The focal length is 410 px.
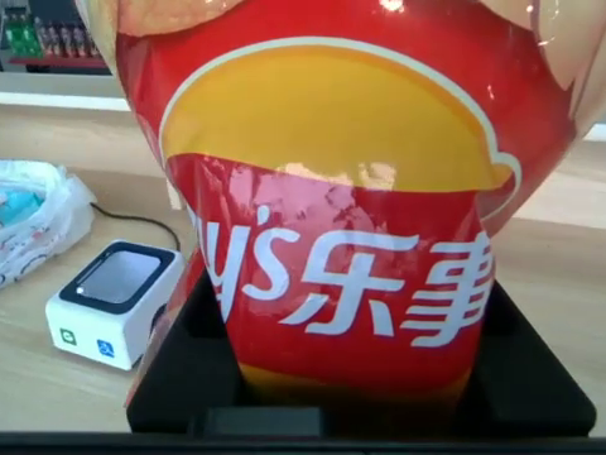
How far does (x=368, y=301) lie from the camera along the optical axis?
6.5 centimetres

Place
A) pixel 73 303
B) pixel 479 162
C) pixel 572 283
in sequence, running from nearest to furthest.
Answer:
1. pixel 479 162
2. pixel 73 303
3. pixel 572 283

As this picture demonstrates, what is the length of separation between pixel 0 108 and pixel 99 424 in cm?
73.1

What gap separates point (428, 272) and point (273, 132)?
32mm

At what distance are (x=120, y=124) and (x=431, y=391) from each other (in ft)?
2.525

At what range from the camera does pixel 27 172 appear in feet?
2.072

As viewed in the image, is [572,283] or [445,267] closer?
[445,267]

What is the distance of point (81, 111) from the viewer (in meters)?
0.742

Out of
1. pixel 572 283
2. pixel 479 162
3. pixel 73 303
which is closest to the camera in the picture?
pixel 479 162

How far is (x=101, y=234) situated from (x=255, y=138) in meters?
0.611

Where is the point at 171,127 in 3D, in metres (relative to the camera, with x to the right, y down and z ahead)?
(-0.022, -0.016, 0.068)

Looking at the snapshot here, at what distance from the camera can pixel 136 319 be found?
0.380 m

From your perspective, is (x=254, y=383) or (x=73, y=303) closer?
(x=254, y=383)

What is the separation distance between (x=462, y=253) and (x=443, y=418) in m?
0.033

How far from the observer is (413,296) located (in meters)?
0.065

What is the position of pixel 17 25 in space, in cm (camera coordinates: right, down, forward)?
(-131.5, -92.9, 189.6)

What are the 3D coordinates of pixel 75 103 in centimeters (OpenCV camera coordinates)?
(-34.0, -18.6, 61.7)

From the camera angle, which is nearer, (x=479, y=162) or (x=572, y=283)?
(x=479, y=162)

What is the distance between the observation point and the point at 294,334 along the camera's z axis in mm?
68

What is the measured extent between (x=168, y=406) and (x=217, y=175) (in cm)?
3.8

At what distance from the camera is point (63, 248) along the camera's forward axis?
21.86 inches

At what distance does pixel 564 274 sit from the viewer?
0.491 metres

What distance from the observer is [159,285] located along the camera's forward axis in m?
0.405
